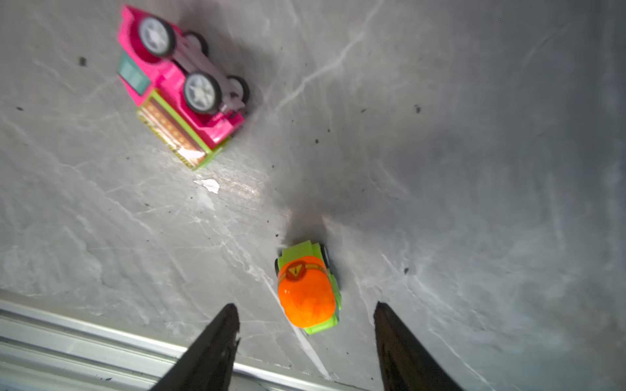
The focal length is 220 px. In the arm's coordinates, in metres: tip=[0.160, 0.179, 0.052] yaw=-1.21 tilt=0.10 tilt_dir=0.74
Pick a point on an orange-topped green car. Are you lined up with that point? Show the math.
Orange-topped green car: pixel (309, 295)
Going straight down, the gripper lands at: (303, 300)
Error right in the picture ≈ 0.003 m
Error up in the picture ≈ 0.002 m
Picture right, in the arm's axes = (cos(yaw), sin(yaw)) = (cos(-1.21), sin(-1.21)) = (0.353, -0.936)
Picture up, in the arm's axes = (-sin(yaw), cos(yaw)) = (0.936, 0.353)
Move = error right · picture right + error up · picture up = 0.003 · (0.353, -0.936) + 0.002 · (0.936, 0.353) = (0.003, -0.002) m
Goal = tip + move = (0.160, 0.179) + (0.003, -0.002) = (0.163, 0.177) m
Length of the move = √(0.003² + (-0.002)²) = 0.004 m
Lined up (within 0.02 m)? 0.004 < 0.02, so yes
